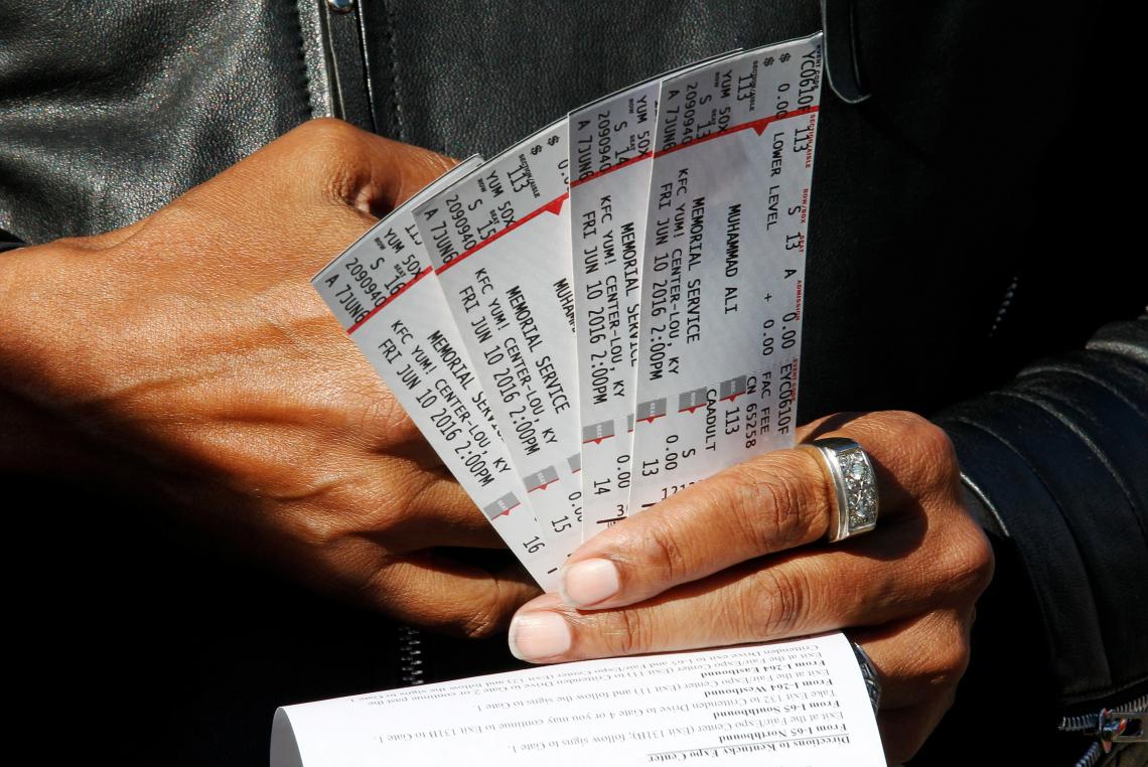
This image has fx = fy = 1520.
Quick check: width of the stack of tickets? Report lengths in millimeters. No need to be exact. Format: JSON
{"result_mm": 138}
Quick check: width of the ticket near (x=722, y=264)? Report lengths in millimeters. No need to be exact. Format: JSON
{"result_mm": 43}
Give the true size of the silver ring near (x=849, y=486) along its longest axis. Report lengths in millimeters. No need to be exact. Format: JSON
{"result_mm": 28}
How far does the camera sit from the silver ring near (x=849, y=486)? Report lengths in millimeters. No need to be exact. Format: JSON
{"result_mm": 432}
